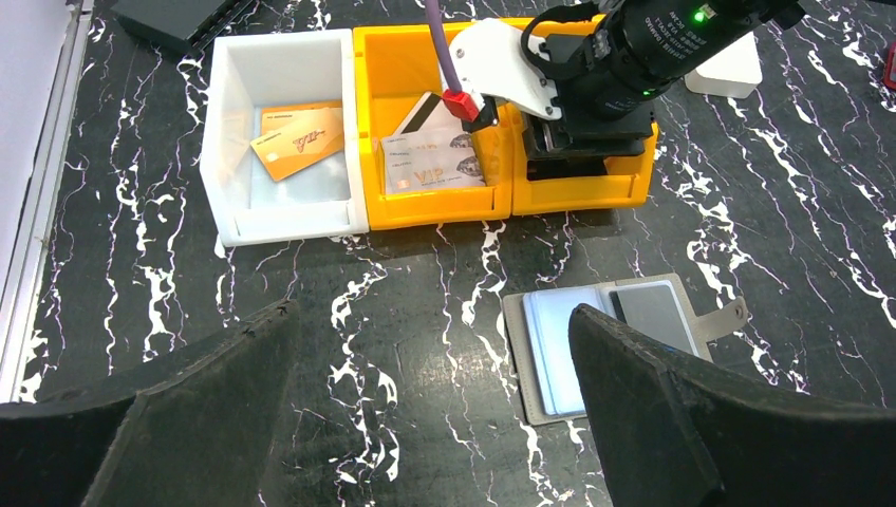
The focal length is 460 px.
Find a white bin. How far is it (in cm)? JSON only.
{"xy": [281, 69], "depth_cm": 42.7}
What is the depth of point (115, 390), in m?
0.08
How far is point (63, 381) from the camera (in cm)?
35.0
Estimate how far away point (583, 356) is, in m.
0.14
